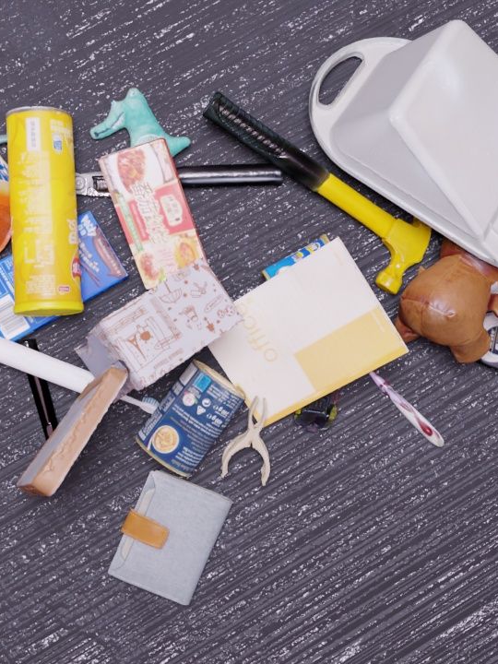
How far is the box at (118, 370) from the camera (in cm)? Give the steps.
Opposite edges: (17, 486), (226, 292)
Real size across the view ≈ 28.7 cm
Size in the image = √((226 - 17)² + (486 - 292)²) = 285 px
Focal length ≈ 850 px
Distance = focal length · real size / size in the image = 850 · 28.7 / 285 = 85.6 cm
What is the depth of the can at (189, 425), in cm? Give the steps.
Opposite edges: (221, 375), (157, 461)
Real size across the view ≈ 12.0 cm
Size in the image = √((221 - 157)² + (461 - 375)²) = 107 px
Distance = focal length · real size / size in the image = 850 · 12.0 / 107 = 95.3 cm
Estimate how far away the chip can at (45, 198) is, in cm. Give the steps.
Opposite edges: (40, 107), (49, 316)
Real size across the view ≈ 22.1 cm
Size in the image = √((49 - 40)² + (316 - 107)²) = 209 px
Distance = focal length · real size / size in the image = 850 · 22.1 / 209 = 89.9 cm
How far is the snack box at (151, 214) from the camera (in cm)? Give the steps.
Opposite edges: (130, 147), (174, 274)
Real size across the view ≈ 14.8 cm
Size in the image = √((174 - 130)² + (274 - 147)²) = 134 px
Distance = focal length · real size / size in the image = 850 · 14.8 / 134 = 93.9 cm
